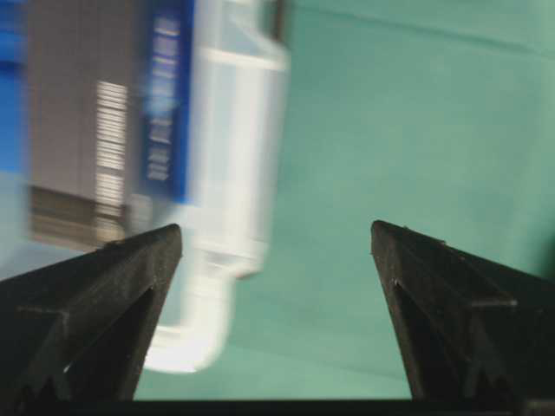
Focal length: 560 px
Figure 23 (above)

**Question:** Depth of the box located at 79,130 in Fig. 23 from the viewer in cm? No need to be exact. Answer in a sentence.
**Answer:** In camera coordinates, the box located at 79,130 in Fig. 23 has a depth of 25 cm.

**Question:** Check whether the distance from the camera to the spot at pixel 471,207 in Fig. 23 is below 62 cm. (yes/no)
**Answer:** Yes

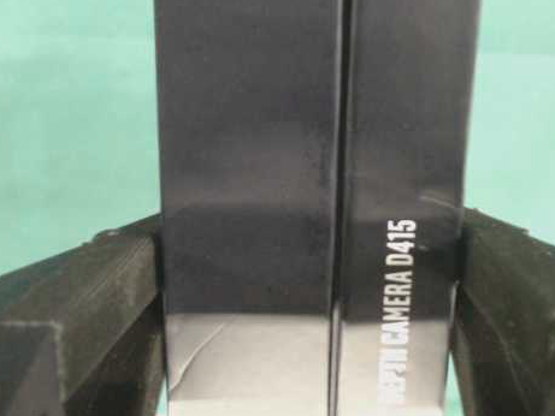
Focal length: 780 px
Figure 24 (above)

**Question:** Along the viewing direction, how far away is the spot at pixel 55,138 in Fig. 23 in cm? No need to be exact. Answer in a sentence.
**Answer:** The camera sees the spot at pixel 55,138 in Fig. 23 at a depth of 26 cm.

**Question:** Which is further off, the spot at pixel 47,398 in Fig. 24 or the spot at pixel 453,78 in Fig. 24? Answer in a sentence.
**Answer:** Between the spot at pixel 47,398 in Fig. 24 and the spot at pixel 453,78 in Fig. 24, the object deeper in the scene is the spot at pixel 453,78 in Fig. 24.

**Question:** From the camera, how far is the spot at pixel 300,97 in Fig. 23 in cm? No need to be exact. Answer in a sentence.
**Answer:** The scene depth at the spot at pixel 300,97 in Fig. 23 is 35 cm.

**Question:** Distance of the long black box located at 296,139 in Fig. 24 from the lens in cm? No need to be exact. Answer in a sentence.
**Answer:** The long black box located at 296,139 in Fig. 24 lies at roughly 12 cm from the camera.

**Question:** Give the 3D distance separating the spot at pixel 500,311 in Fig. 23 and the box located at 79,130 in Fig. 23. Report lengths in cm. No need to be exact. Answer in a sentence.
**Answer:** Taking depth into account, the spot at pixel 500,311 in Fig. 23 and the box located at 79,130 in Fig. 23 are 21 cm apart.

